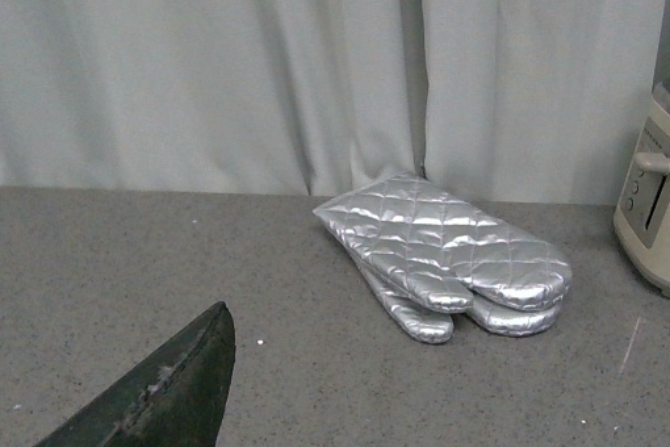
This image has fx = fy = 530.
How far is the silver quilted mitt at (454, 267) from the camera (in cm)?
58.0
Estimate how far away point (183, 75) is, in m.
0.611
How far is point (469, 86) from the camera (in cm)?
59.2
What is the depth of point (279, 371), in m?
0.446
